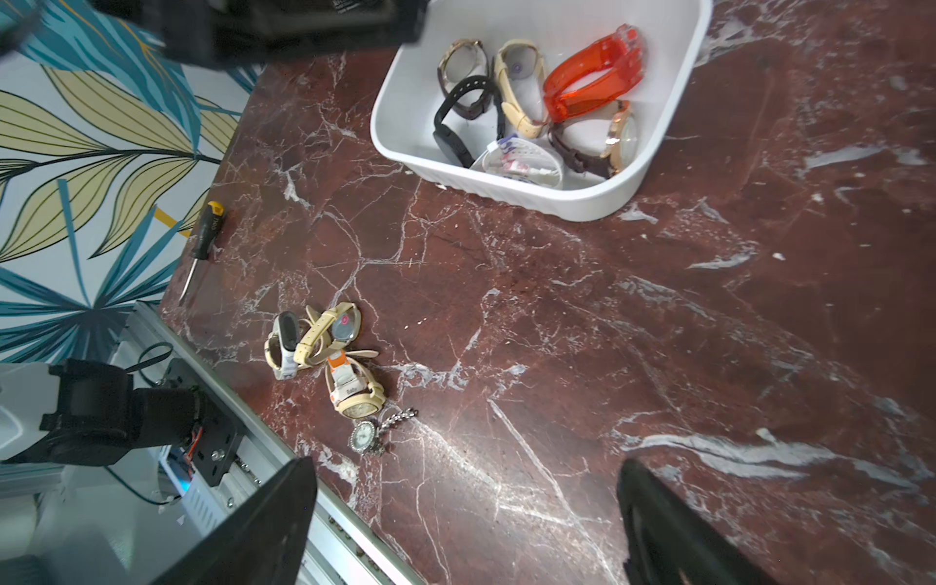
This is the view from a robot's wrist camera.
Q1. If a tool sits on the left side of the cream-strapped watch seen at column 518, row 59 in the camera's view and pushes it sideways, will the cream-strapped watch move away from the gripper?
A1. Yes.

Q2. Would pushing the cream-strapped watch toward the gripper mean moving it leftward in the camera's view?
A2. Yes.

